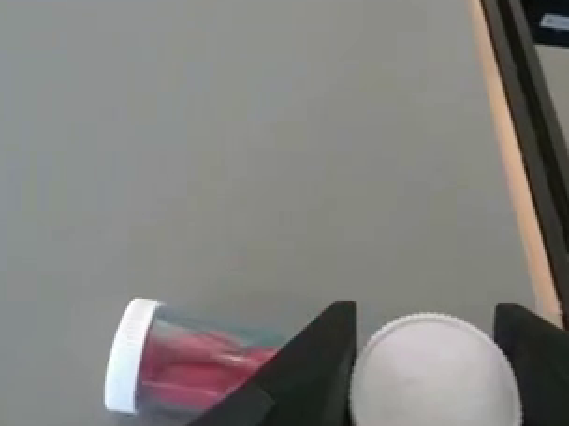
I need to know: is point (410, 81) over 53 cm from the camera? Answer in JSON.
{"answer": false}

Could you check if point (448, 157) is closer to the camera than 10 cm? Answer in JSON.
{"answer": false}

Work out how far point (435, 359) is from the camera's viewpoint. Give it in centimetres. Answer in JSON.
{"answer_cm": 8.6}

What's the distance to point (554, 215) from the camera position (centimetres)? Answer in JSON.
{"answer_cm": 19.8}

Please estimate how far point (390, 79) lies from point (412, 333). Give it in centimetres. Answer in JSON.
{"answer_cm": 16.0}

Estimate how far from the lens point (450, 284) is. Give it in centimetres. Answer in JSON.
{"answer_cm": 18.1}

